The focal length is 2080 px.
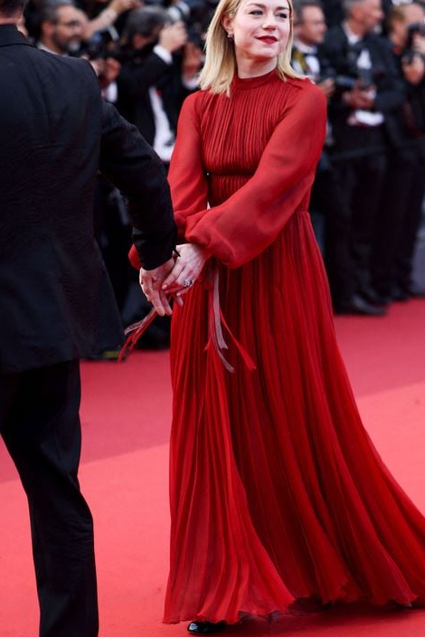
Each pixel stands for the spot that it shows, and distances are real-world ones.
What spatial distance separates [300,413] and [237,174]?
0.64 metres

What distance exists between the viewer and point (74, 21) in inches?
382

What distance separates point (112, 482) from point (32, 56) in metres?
3.32

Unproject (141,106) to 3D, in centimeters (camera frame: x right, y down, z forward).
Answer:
(-36, -107, 1049)

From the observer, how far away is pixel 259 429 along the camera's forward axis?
5.38 m

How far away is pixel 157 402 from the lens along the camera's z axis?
30.5 ft

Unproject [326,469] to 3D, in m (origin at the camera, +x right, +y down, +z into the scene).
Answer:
(0.30, 0.39, 5.43)

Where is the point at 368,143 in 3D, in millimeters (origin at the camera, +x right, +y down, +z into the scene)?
(921, -1033, 12308)

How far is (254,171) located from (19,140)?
1.39 meters

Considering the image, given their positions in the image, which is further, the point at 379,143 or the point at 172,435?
the point at 379,143

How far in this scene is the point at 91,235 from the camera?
4.35 metres

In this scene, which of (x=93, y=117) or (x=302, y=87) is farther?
(x=302, y=87)

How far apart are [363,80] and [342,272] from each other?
48.1 inches

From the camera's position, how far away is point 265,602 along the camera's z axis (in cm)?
510

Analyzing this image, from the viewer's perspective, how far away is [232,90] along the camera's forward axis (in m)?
5.45

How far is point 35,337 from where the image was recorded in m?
4.16

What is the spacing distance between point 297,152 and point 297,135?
0.14 feet

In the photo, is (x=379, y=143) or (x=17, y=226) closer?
(x=17, y=226)

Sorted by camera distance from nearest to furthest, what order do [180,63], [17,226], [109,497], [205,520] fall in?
[17,226], [205,520], [109,497], [180,63]

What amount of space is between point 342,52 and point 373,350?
1.99 m

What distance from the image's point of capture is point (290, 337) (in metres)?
5.40

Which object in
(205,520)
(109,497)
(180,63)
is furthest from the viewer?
(180,63)

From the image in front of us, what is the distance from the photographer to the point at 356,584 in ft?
17.8
